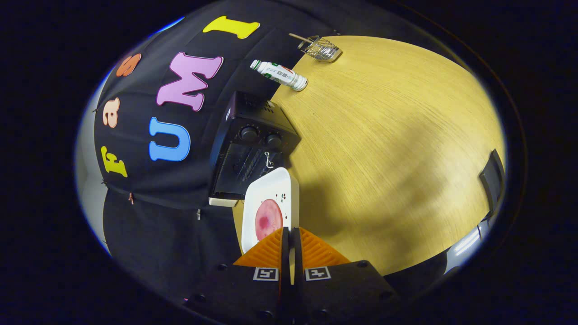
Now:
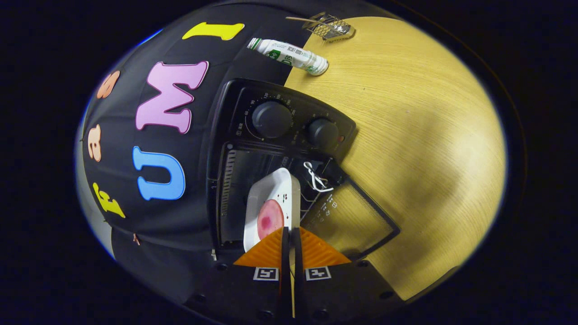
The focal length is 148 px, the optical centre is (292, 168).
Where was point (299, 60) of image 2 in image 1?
[284, 81]
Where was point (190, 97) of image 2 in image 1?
[205, 85]
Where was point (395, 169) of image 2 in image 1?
[310, 163]
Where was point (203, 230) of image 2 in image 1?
[196, 190]
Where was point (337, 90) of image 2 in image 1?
[303, 107]
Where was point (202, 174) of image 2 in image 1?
[204, 144]
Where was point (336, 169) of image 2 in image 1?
[279, 157]
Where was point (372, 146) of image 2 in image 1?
[304, 149]
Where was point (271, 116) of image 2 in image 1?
[247, 134]
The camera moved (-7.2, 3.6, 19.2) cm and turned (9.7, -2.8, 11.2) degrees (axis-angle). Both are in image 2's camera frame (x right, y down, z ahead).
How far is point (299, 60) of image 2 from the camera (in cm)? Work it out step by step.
In image 1: (284, 81)
Lens distortion: too large to triangulate
Depth: about 23.3 cm
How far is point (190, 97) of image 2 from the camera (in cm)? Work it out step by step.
In image 1: (205, 85)
Lens distortion: too large to triangulate
Depth: about 42.2 cm
